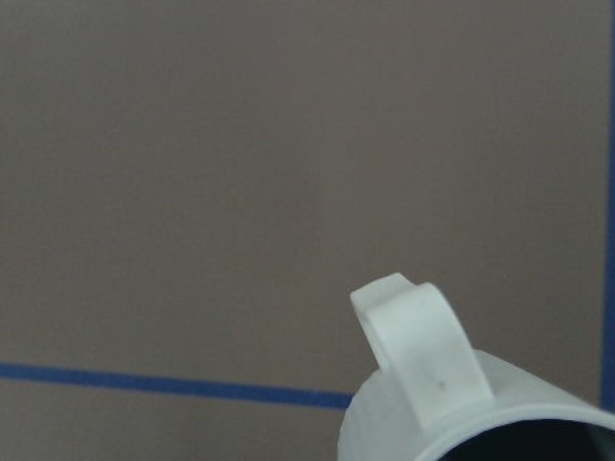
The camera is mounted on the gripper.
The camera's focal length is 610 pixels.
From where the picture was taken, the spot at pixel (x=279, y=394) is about 14 in away.
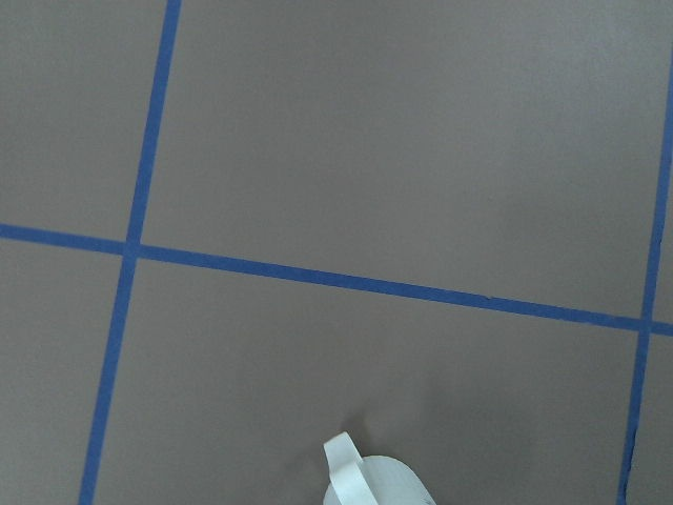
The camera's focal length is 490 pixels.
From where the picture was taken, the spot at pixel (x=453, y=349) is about 15 in away.
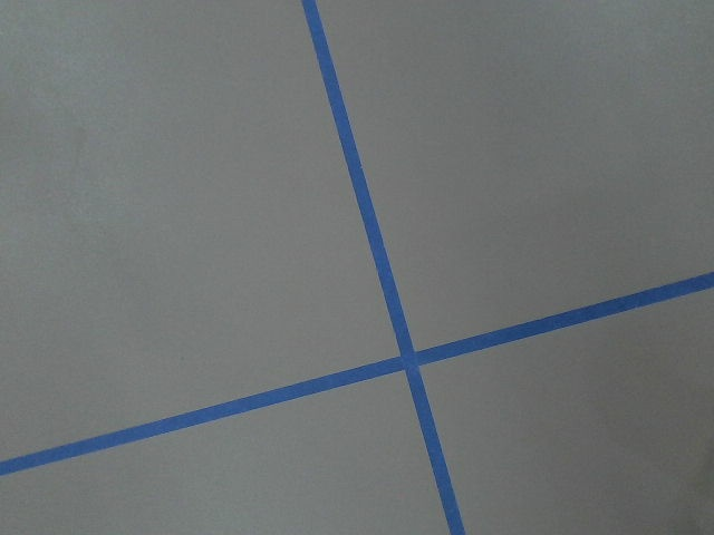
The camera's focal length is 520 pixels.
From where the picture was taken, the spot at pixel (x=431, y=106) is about 15 in away.
